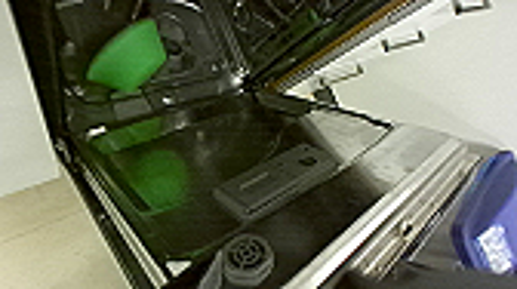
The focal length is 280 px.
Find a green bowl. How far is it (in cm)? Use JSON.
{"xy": [130, 59], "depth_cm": 73.9}
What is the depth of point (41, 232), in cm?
76.2
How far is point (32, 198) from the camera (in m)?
0.772
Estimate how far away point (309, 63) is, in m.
0.744
